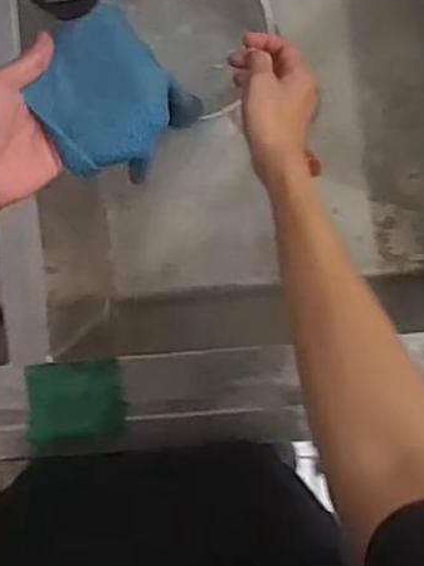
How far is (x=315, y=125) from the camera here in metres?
0.936

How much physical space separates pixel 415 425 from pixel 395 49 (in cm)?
58.6

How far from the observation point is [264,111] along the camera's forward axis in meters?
0.569

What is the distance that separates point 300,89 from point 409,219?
1.274ft

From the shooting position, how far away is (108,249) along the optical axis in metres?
0.947

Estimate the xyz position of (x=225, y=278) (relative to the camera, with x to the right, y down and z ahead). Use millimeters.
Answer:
(17, -11, 949)

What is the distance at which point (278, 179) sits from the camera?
56.5 cm

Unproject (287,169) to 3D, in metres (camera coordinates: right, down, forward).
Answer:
(0.060, -0.093, 0.561)

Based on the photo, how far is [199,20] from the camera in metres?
0.899

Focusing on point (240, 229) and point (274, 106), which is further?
point (240, 229)

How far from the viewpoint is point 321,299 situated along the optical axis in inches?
20.25

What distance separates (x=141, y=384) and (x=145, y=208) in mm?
337

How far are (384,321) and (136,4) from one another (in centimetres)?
58.3

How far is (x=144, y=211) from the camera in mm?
956

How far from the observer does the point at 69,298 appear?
0.733 m

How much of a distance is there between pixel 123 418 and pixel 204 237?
34.3cm

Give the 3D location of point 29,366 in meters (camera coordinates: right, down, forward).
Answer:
(-0.175, 0.076, 0.687)

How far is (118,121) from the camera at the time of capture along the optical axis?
1.692 feet

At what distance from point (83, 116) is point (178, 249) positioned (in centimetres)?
45.5
